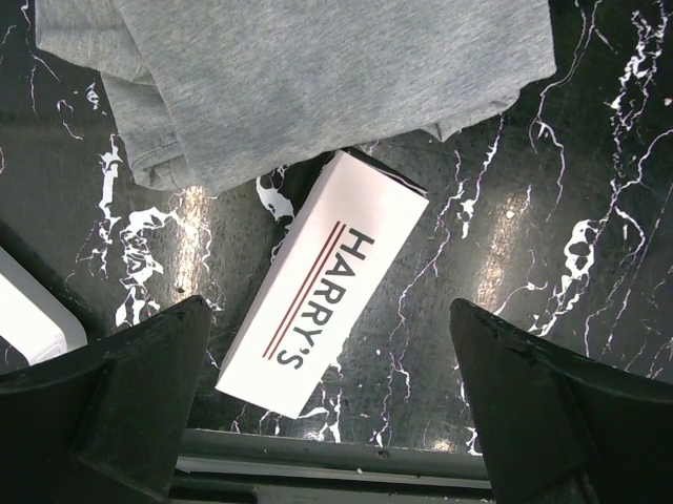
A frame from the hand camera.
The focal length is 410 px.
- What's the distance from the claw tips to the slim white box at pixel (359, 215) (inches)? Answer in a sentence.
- Measured at the fingertips, my distance to the slim white box at pixel (359, 215) is 3.7in.
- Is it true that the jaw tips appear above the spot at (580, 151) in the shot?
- No.
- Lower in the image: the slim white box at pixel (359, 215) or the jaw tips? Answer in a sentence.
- In the image, the jaw tips appear lower than the slim white box at pixel (359, 215).
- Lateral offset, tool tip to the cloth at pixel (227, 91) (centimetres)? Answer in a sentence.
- The sideways correction needed to align the end effector with the cloth at pixel (227, 91) is 5.7cm to the left.
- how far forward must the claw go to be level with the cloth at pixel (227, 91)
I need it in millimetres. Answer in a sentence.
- Along where the gripper points, the separation between its tips and the cloth at pixel (227, 91) is 123mm.
